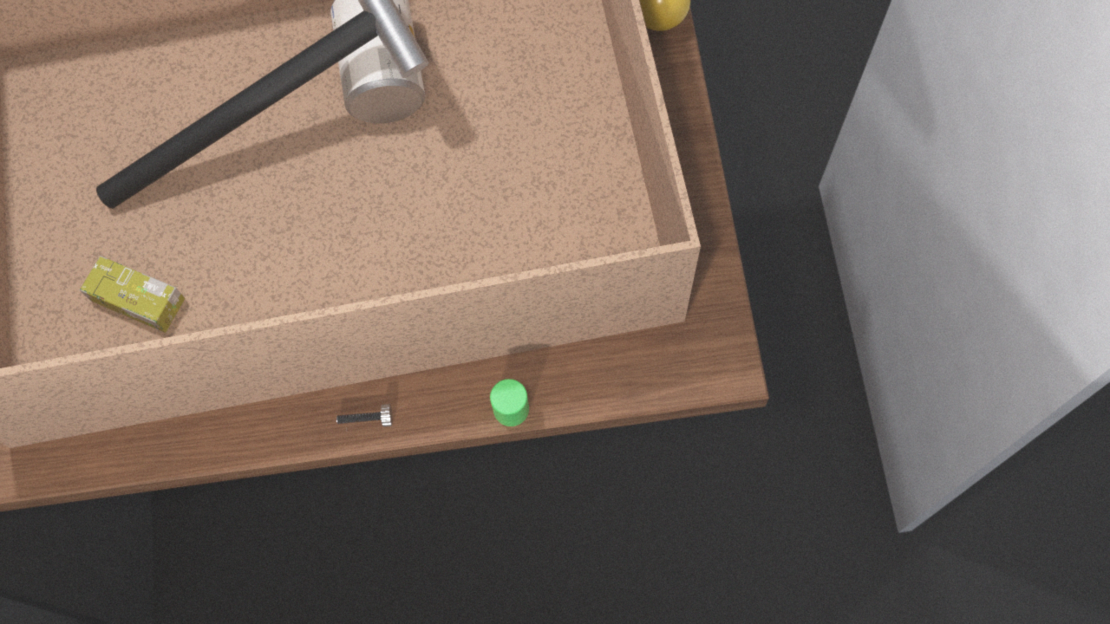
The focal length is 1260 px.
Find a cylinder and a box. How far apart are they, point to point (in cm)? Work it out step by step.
Cylinder: at (509, 402), depth ≈ 105.8 cm
Box: at (133, 294), depth ≈ 110.9 cm
Gap in the image plane ≈ 34.5 cm
Depth gap = 110.9 - 105.8 = 5.1 cm
Distance = √(gap in the image plane² + depth gap²) = √(34.5² + 5.1²) = 34.9 cm
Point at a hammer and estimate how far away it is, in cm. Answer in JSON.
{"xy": [270, 92], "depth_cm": 110.9}
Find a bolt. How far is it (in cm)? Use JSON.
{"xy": [370, 416], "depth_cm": 108.5}
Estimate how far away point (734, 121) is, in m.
2.13
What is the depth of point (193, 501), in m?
1.93
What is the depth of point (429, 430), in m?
1.09
